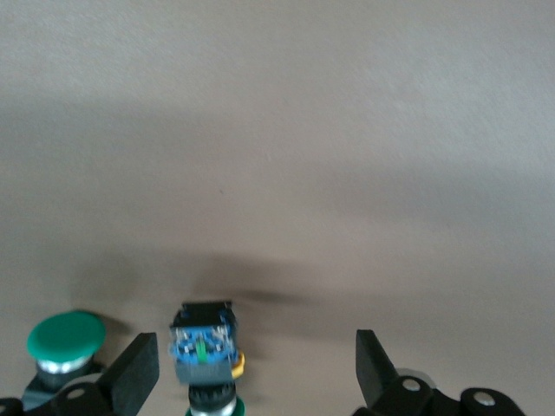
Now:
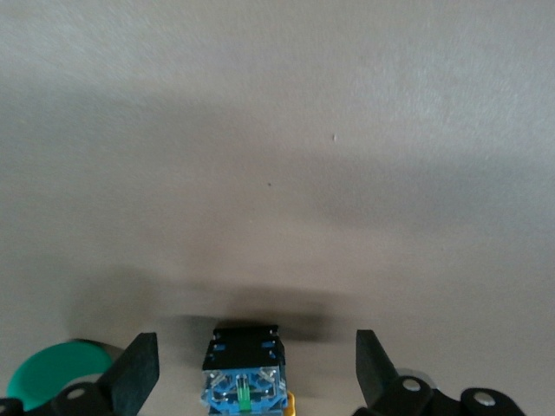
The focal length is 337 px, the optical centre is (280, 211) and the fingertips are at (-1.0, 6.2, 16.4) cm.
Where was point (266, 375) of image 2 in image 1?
[217, 334]
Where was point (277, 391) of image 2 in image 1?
[225, 346]
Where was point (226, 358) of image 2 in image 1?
[188, 321]
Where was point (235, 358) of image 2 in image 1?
[194, 321]
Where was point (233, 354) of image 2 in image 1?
[194, 319]
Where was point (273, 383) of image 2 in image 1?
[223, 340]
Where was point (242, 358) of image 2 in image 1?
[200, 321]
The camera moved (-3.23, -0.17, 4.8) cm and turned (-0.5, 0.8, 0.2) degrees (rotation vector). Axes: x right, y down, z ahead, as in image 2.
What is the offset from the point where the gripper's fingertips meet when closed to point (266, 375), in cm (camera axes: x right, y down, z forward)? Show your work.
In image 1: (217, 334)
Lens distortion: small
With the camera's turn undone = (217, 334) rotated by (0.5, -0.8, -0.2) degrees = (213, 331)
Parallax in x = 213 - 266 = -53 px
Pixels from centre = 213 - 280 = -67 px
Depth = (focal length * move right - pixels from centre * move ahead) / parallax = (337 * (-3.23) - (-67) * 4.8) / (-53) = (-1088.51 - (-321.6)) / (-53) = -766.91 / (-53) = 14.5 cm
Right of the camera = (x - centre x) * depth / focal length = (266 - 280) * 14.5 / 337 = -0.6 cm
Down from the camera = (y - centre y) * depth / focal length = (375 - 211) * 14.5 / 337 = 7.1 cm
Offset = (right, down, depth) - fingertips = (-0.6, 7.1, 14.5) - (-1.0, 6.2, 16.4) = (0.4, 0.9, -1.9) cm
Between the fingers? yes
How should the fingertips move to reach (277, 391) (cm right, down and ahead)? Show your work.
In image 1: (225, 346)
Lens distortion: small
With the camera's turn undone = (225, 346) rotated by (0.5, -0.8, -0.2) degrees = (221, 343)
Parallax in x = 221 - 277 = -56 px
Pixels from centre = 221 - 280 = -59 px
Depth = (focal length * move right - pixels from centre * move ahead) / parallax = (337 * (-3.23) - (-59) * 4.8) / (-56) = (-1088.51 - (-283.2)) / (-56) = -805.31 / (-56) = 14.4 cm
Right of the camera = (x - centre x) * depth / focal length = (277 - 280) * 14.4 / 337 = -0.1 cm
Down from the camera = (y - centre y) * depth / focal length = (391 - 211) * 14.4 / 337 = 7.7 cm
Offset = (right, down, depth) - fingertips = (-0.1, 7.7, 14.4) - (-1.0, 6.2, 16.4) = (0.9, 1.5, -2.0) cm
Between the fingers? maybe
